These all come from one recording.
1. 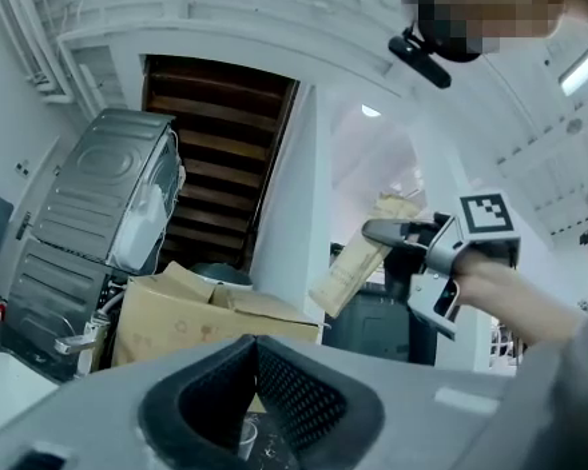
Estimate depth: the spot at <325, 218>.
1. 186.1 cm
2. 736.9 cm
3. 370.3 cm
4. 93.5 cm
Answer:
4.
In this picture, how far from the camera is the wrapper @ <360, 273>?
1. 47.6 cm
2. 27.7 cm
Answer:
2.
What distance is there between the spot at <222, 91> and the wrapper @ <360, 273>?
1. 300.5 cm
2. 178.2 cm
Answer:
2.
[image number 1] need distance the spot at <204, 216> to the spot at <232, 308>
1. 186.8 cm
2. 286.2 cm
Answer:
1.
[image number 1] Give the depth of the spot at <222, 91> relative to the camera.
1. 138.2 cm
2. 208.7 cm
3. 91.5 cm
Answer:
1.
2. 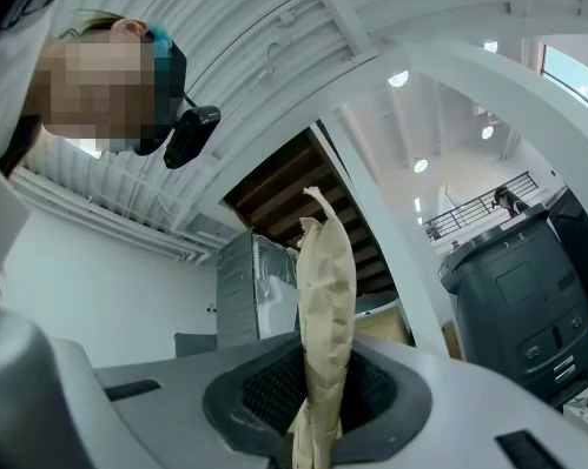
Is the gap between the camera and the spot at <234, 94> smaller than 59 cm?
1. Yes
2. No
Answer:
2.
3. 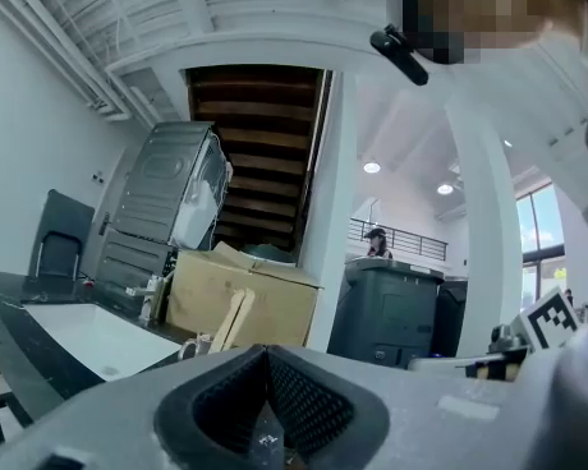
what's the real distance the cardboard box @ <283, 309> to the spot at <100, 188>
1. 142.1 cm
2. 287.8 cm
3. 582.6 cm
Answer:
2.
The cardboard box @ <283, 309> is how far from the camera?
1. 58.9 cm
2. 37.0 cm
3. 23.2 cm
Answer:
1.
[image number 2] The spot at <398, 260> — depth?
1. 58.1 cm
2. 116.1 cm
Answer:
1.
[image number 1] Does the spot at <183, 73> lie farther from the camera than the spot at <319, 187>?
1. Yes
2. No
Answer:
1.
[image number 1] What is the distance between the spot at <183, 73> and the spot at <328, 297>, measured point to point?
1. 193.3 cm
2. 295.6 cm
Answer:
1.
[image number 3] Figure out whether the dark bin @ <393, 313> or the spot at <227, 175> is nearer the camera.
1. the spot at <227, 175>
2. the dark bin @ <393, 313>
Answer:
2.
